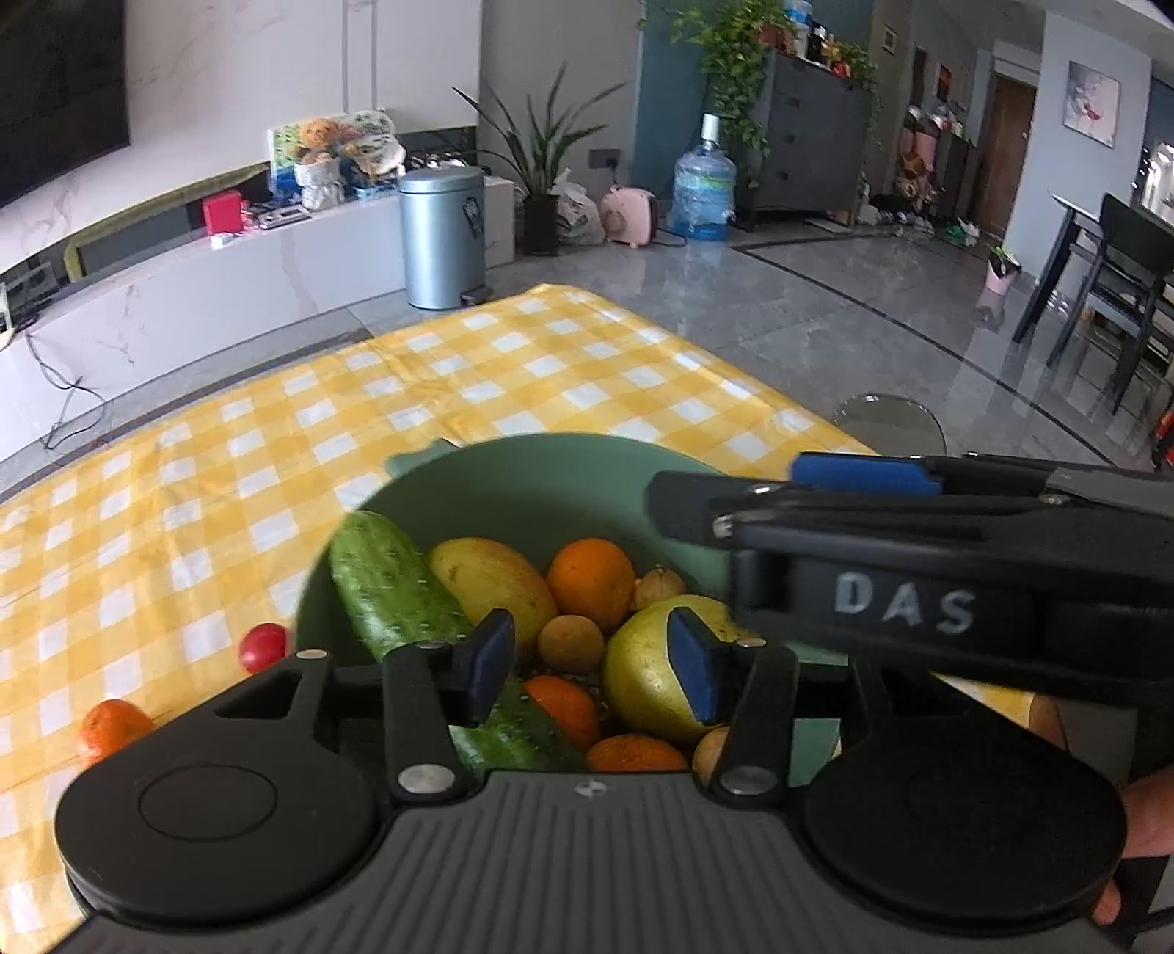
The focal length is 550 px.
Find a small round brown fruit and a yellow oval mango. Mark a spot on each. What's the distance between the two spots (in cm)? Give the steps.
Small round brown fruit: at (570, 644), depth ~ 21.3 cm
Yellow oval mango: at (491, 588), depth ~ 21.3 cm
Gap across the image ~ 3.9 cm
Depth gap = 21.3 - 21.3 = 0.0 cm
Total distance = sqrt(gap across the image**2 + depth gap**2) = sqrt(3.9**2 + 0.0**2) = 3.9 cm
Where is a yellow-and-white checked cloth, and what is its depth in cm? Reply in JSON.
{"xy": [220, 470], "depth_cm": 33.8}
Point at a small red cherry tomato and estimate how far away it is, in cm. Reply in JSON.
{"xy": [262, 646], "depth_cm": 22.0}
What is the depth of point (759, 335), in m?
1.511
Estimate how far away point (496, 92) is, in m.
1.602
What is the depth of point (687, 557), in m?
0.259
